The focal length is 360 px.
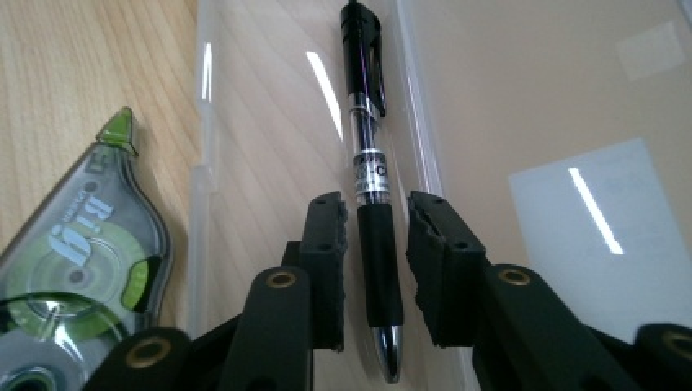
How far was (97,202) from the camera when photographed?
9.6cm

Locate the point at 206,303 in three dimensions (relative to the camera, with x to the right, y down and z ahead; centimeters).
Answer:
(-4.2, 3.3, 10.8)

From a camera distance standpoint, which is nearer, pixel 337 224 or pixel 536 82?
pixel 337 224

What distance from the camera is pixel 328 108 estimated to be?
139 mm

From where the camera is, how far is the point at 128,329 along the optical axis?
0.291 feet

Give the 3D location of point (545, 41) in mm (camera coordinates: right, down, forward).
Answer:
(102, -79, 180)

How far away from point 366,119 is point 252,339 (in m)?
0.092

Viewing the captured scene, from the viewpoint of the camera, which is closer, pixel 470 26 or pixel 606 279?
pixel 606 279

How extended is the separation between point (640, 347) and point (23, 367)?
12.5 centimetres

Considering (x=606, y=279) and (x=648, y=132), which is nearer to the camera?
(x=606, y=279)

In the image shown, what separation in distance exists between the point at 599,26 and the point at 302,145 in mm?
183

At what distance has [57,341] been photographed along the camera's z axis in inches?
3.31

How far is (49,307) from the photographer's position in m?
0.086

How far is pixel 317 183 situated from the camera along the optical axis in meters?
0.128

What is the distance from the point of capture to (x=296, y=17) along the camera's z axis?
0.489 ft

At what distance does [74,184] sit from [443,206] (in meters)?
0.099

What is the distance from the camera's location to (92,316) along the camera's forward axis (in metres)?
0.087

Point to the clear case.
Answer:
[523,98]
